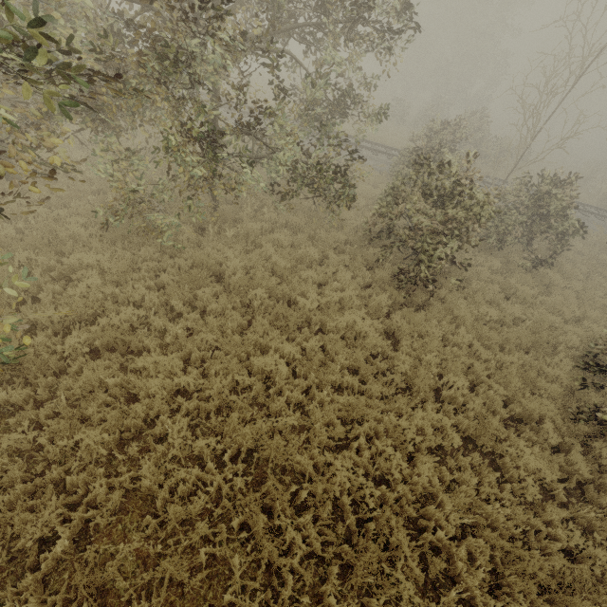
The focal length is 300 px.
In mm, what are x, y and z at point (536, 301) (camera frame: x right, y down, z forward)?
(8067, -82, 10516)

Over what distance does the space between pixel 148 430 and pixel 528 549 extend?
6686 millimetres

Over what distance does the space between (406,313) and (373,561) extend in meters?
5.31

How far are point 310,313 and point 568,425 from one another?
20.6 ft

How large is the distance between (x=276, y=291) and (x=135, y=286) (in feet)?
10.9

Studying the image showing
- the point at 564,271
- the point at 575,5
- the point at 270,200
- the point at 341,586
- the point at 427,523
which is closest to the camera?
the point at 341,586

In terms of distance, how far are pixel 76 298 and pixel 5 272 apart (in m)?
1.65

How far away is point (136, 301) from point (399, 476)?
6444mm

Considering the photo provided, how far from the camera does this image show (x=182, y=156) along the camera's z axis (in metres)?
5.63

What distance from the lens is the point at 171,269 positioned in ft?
24.7

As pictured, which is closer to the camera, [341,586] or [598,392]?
[341,586]

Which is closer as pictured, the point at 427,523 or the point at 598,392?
the point at 427,523

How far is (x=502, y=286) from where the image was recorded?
10711 mm

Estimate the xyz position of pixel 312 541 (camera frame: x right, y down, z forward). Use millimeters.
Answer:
(127, 3339, 4266)

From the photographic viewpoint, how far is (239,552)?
13.9ft

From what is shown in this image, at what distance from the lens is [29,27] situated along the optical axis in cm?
260

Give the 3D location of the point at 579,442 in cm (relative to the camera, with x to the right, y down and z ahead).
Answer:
(598, 301, 658)

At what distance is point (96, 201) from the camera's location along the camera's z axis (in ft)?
29.8

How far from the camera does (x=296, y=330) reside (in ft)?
23.3

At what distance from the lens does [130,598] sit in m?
3.71

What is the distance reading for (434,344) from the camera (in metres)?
7.32

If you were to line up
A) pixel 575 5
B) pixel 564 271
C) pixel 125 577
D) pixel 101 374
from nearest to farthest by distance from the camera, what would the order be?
pixel 125 577 → pixel 101 374 → pixel 564 271 → pixel 575 5

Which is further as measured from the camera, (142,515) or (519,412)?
(519,412)
